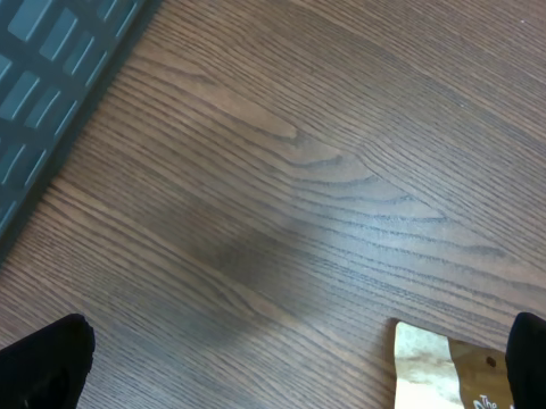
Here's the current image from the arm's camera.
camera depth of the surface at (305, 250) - 28 centimeters
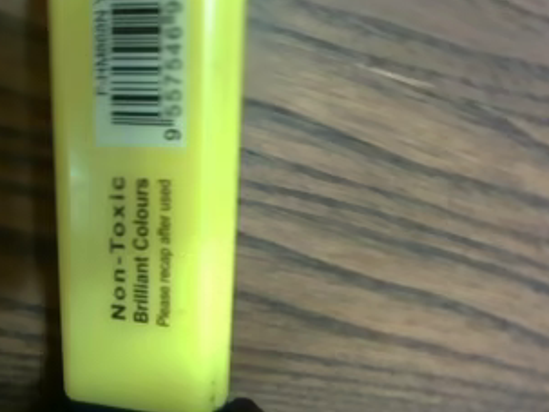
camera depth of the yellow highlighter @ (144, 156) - 7 centimeters
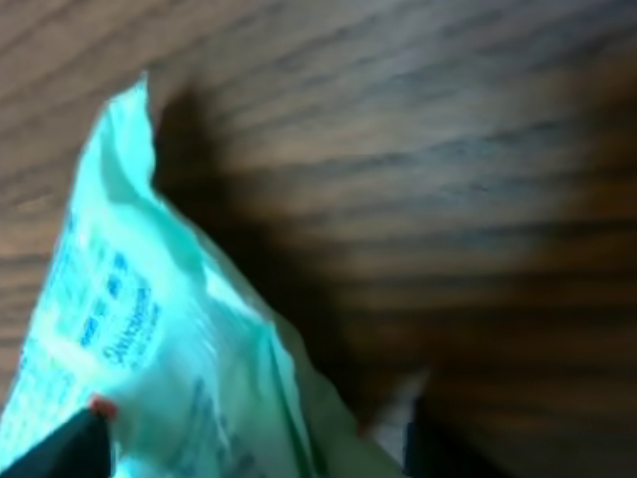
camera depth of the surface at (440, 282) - 9 centimeters
